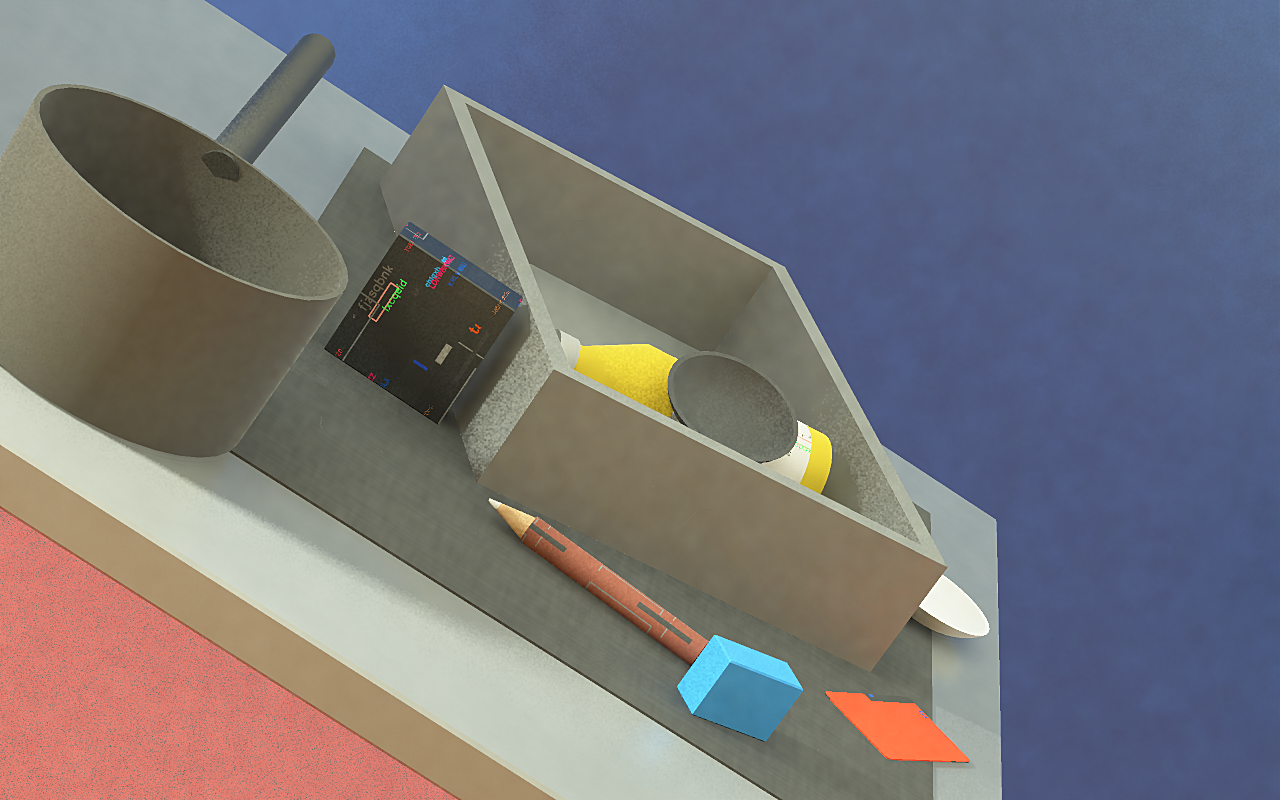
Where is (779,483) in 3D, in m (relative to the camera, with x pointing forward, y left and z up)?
(1.862, -0.074, -0.044)

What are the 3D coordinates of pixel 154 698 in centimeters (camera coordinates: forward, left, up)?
(356.1, 49.3, -30.3)

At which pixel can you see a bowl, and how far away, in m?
[732, 405], 1.968 m

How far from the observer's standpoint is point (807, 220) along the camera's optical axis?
4.33 m

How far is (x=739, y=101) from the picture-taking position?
4309 millimetres

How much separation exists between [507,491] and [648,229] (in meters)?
0.40

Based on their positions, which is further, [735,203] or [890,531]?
[735,203]

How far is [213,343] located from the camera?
1.60m

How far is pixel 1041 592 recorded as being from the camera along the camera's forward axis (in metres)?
4.41

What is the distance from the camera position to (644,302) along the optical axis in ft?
7.26

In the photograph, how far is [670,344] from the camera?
2213 millimetres

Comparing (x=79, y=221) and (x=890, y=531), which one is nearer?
(x=79, y=221)

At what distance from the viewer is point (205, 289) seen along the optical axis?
5.186 ft

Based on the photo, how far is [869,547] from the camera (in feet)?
6.21

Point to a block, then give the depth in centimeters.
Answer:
[739, 688], 173.0 centimeters

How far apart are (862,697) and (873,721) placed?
0.02 metres

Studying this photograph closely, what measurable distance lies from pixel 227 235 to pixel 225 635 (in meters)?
0.26

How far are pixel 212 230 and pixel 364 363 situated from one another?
0.15 meters

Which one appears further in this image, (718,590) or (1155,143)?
(1155,143)
